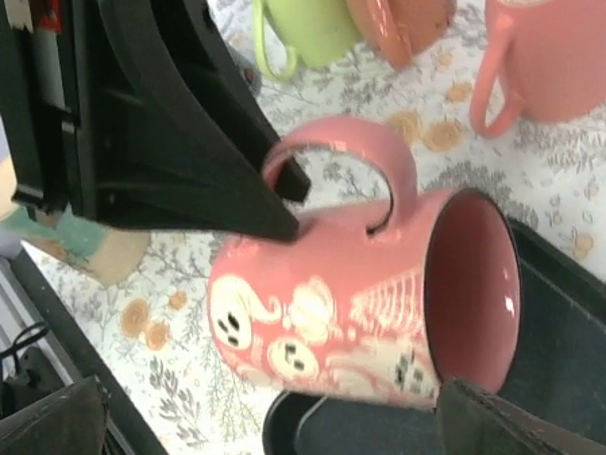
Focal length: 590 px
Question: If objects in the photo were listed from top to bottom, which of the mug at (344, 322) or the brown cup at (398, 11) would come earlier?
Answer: the brown cup

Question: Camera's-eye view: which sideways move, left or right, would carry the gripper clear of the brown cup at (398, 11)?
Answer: left

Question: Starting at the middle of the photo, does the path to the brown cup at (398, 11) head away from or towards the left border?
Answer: away from

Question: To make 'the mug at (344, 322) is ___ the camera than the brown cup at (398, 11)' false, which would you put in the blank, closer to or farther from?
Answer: farther from

